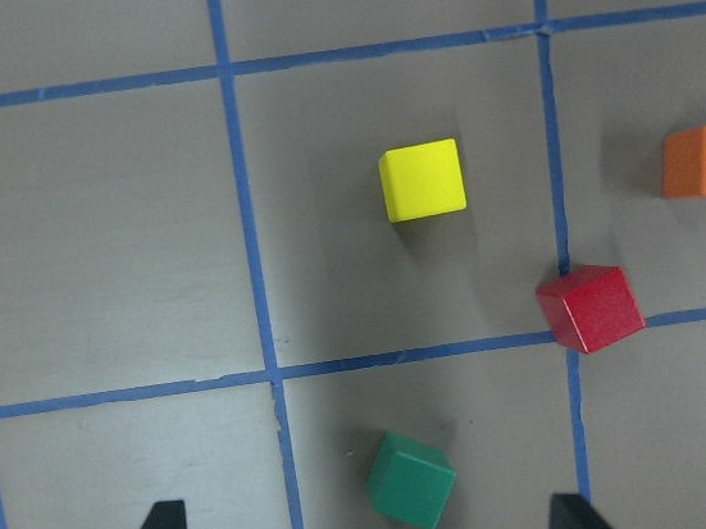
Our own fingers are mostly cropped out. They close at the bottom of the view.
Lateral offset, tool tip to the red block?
right by 19.1 cm
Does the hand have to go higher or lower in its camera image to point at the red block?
up
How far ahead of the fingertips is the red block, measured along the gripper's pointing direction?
around 28.8 cm
